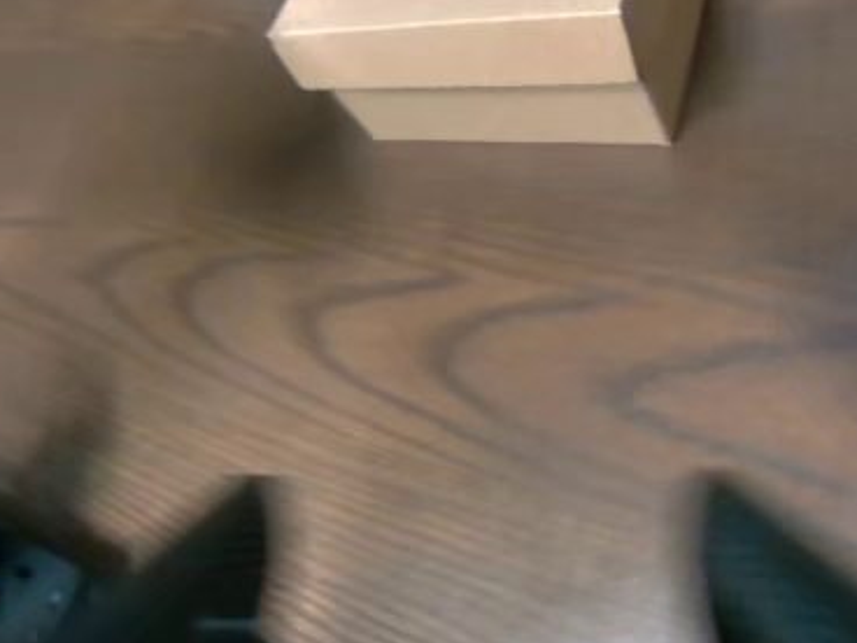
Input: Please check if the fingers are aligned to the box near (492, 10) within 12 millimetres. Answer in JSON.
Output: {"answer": false}
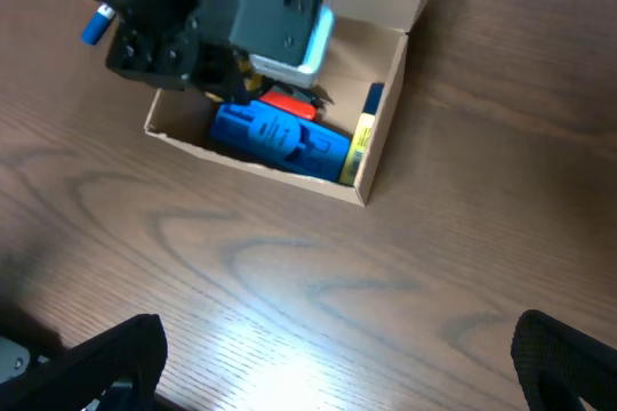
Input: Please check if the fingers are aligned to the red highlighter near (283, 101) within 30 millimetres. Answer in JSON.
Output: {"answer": false}
